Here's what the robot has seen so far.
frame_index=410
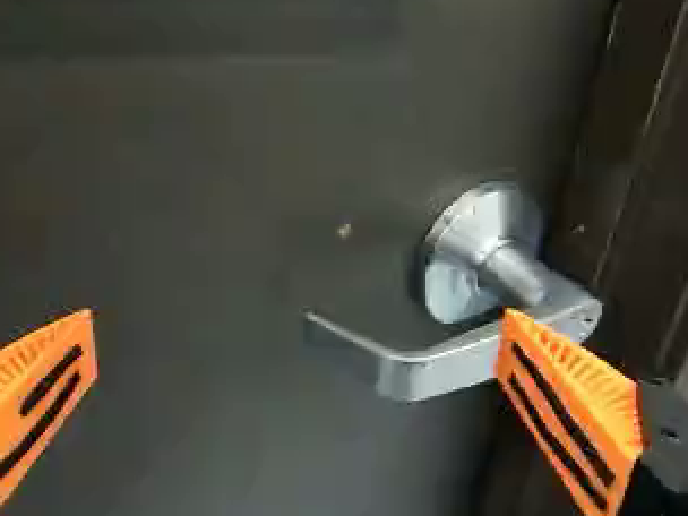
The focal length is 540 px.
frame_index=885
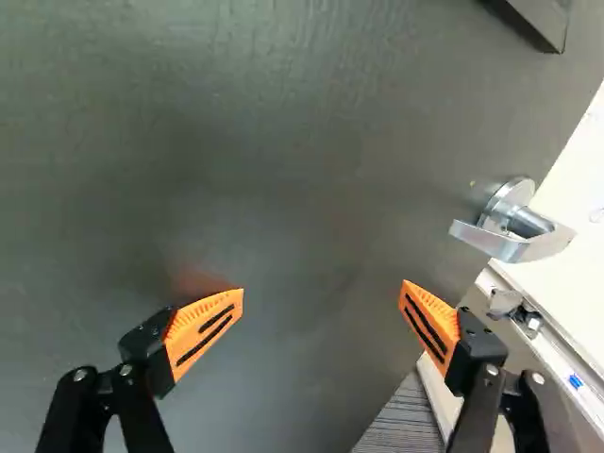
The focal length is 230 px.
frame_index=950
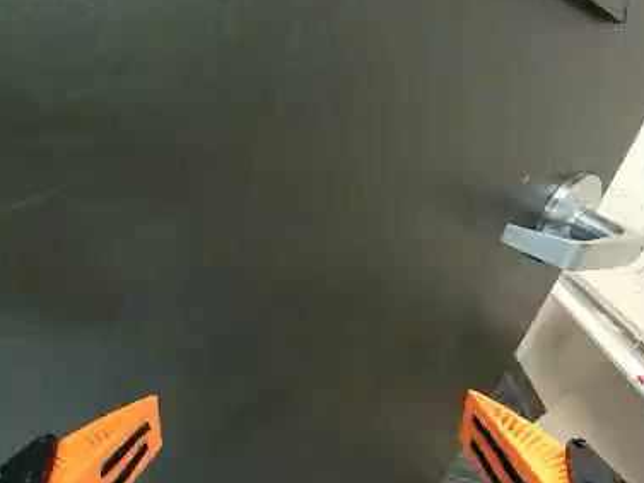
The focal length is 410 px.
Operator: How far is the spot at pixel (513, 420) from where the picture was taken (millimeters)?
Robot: 147 millimeters
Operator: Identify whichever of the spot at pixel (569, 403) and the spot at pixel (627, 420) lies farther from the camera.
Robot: the spot at pixel (569, 403)
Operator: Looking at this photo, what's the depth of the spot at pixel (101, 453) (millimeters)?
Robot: 126 millimeters
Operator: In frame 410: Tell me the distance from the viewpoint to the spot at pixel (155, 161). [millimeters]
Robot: 190 millimeters
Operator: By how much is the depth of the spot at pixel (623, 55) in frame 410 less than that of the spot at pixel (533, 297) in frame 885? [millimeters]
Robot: 336 millimeters
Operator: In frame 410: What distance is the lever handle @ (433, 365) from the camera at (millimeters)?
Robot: 227 millimeters
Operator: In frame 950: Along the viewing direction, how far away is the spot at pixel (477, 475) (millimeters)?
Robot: 1335 millimeters
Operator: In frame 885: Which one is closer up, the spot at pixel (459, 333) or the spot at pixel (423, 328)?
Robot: the spot at pixel (459, 333)
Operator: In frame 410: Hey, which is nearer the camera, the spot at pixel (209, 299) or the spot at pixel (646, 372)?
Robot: the spot at pixel (209, 299)
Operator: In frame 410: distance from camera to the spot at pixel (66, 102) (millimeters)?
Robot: 164 millimeters
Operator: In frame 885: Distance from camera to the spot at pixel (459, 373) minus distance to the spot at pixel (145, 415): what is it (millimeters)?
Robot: 29 millimeters
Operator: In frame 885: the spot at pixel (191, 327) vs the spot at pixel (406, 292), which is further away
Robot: the spot at pixel (406, 292)
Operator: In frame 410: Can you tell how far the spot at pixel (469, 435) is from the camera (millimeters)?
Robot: 398 millimeters
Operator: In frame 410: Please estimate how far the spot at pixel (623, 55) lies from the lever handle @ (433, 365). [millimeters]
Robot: 193 millimeters
